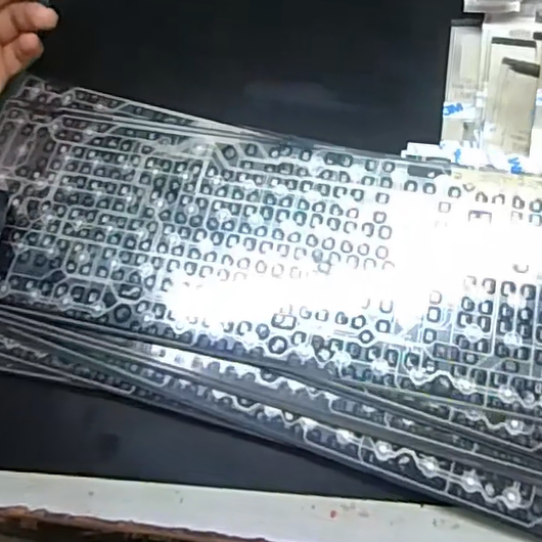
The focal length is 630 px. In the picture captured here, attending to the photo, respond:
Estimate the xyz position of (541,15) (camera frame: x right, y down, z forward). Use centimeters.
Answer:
(16.4, -15.3, 34.8)

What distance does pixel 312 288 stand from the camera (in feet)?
1.087

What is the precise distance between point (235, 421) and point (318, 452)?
0.043m

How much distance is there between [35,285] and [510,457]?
263mm

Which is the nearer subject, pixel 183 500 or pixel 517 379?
pixel 517 379

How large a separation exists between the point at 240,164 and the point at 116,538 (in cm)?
39.1

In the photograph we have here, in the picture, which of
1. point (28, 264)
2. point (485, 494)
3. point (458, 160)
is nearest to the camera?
point (485, 494)

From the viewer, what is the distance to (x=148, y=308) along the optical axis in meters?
0.347

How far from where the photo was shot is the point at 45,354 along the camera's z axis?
0.361 metres

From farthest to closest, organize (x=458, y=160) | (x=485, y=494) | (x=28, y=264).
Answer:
(x=28, y=264) → (x=458, y=160) → (x=485, y=494)

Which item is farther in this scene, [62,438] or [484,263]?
[62,438]

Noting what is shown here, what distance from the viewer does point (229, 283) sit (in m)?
0.341

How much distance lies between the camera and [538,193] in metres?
0.314

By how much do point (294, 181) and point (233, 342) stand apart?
93 mm

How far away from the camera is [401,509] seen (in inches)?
12.50

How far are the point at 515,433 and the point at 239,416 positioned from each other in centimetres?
13.2

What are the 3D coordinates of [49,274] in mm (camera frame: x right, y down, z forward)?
(-122, 0, 365)

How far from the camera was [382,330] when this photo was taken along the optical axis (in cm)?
31.7

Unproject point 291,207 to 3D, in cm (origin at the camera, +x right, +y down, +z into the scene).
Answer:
(1.2, -3.6, 34.6)

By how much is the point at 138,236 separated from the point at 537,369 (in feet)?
0.721

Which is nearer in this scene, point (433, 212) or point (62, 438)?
point (433, 212)

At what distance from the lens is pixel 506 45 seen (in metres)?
0.353

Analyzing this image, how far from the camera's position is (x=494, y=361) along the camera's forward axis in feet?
0.996
